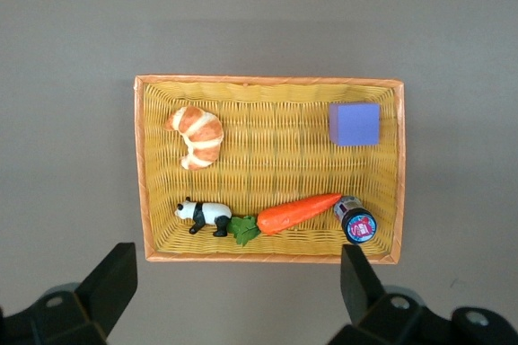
Distance from the end of the fingers to the basket at (278, 158), please.
41.2 centimeters.
